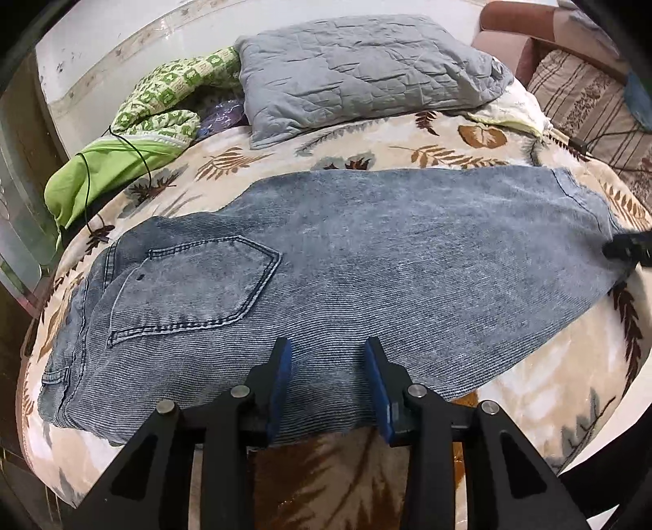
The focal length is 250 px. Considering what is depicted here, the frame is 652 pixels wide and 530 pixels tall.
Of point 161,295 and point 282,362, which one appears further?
point 161,295

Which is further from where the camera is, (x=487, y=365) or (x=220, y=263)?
(x=220, y=263)

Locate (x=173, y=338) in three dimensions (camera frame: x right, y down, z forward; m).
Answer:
(-0.089, 0.034, 0.125)

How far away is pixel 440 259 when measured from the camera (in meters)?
0.156

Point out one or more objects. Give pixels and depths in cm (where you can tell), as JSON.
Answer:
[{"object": "pants", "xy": [367, 265], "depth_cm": 16.0}, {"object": "grey quilted pillow", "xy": [359, 69], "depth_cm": 36.0}, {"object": "bed", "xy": [542, 408]}]

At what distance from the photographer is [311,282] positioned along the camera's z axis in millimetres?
156

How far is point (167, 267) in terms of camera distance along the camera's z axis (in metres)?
0.176

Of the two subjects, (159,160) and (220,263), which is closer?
(220,263)

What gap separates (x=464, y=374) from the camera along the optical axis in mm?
106

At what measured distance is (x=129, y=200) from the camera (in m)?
0.378

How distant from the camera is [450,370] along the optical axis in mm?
108

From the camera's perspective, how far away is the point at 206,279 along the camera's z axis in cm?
16.5

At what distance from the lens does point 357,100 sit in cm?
39.5

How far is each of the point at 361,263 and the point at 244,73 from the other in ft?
1.894

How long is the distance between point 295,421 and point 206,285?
10.8cm

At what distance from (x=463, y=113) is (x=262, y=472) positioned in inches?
27.43

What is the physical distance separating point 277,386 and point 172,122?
64.4cm

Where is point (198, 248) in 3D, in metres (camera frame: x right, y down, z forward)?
(-0.109, -0.028, 0.196)
